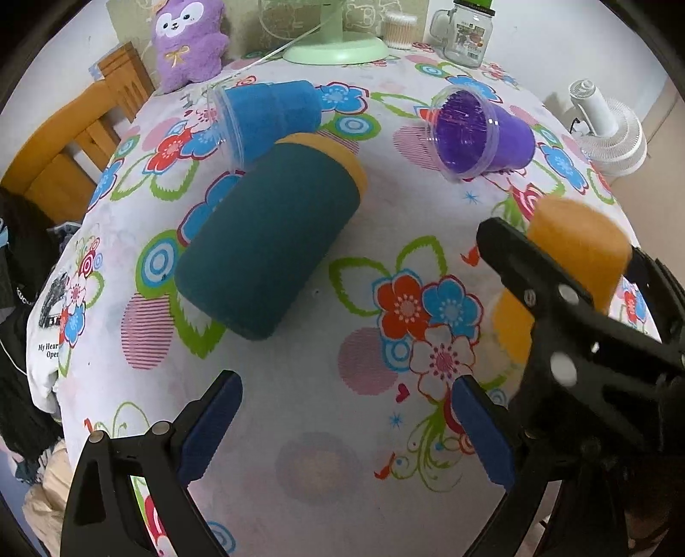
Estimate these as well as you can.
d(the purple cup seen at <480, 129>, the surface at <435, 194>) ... 98 mm
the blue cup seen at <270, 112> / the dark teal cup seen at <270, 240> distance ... 120 mm
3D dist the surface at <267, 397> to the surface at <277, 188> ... 114 mm
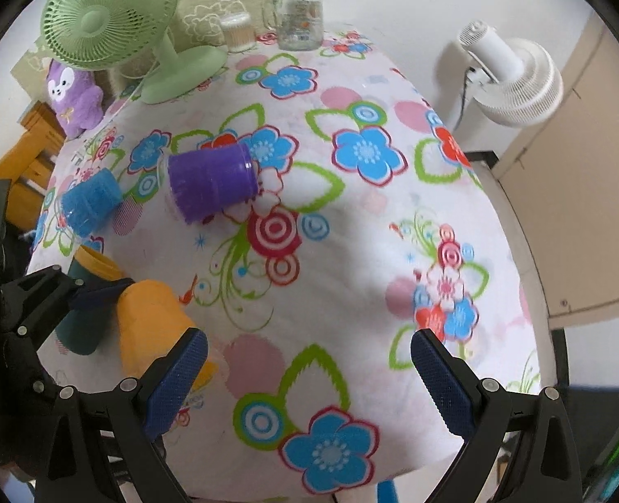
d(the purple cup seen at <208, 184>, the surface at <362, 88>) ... 262 mm
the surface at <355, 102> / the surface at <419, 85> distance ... 542 mm
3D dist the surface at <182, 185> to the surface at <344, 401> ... 227 mm
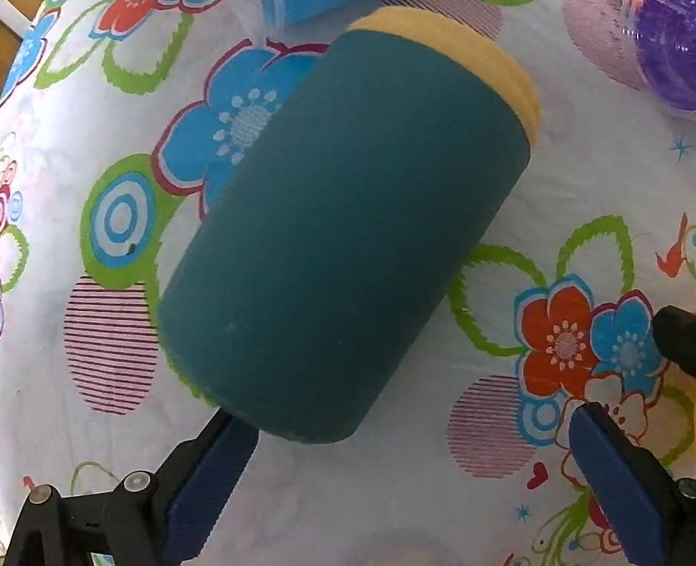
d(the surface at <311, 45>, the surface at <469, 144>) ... 108 mm
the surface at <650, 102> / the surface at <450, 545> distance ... 215 mm
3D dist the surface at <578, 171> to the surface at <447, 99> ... 85 mm
